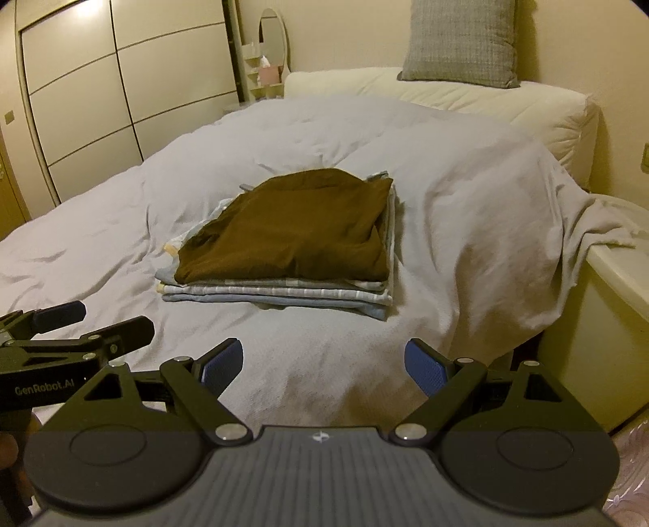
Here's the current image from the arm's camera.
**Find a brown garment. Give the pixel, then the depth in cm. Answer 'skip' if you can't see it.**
[292, 231], 33 cm

